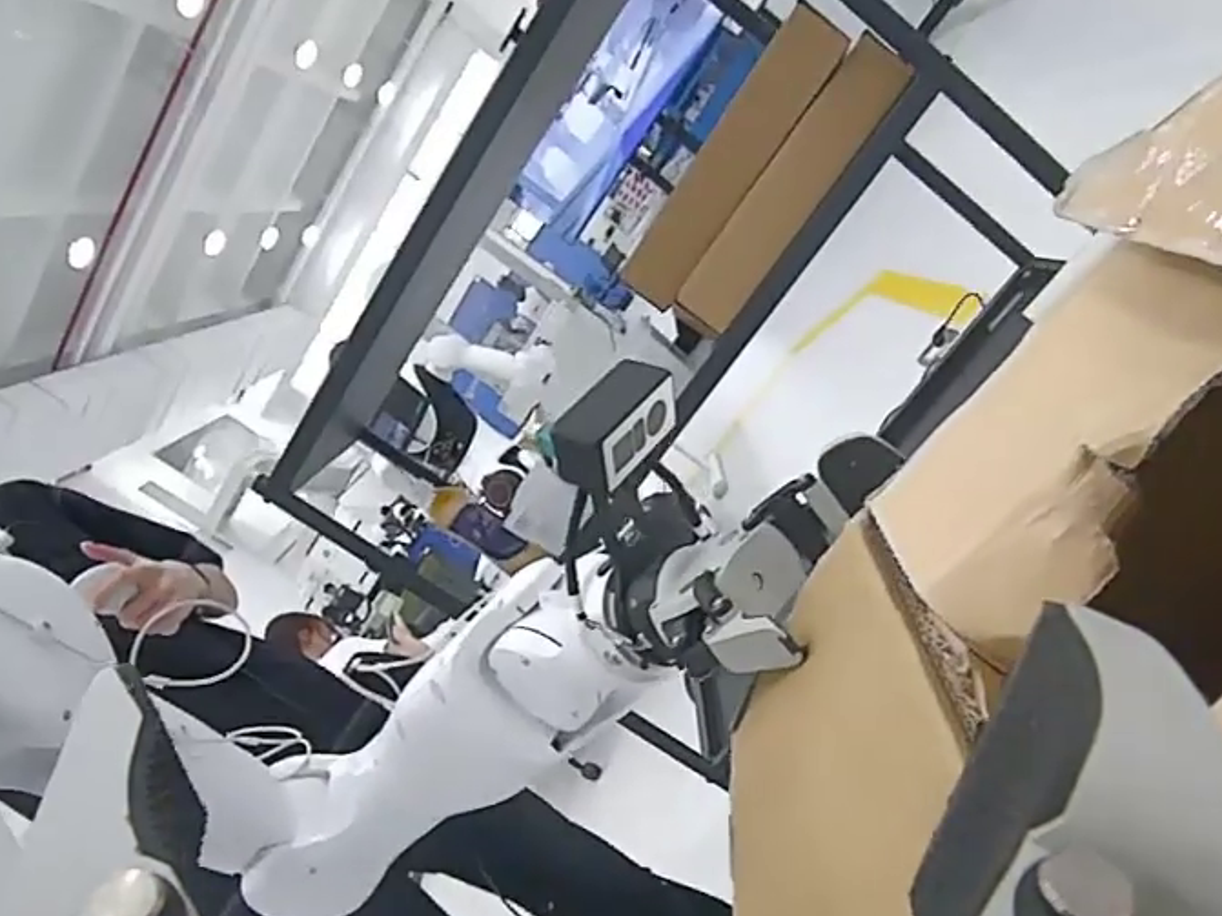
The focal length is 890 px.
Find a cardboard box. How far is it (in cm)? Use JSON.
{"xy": [782, 84], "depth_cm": 86.1}
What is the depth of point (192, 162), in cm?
503.7
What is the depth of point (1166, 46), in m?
2.058
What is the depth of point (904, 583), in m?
0.311
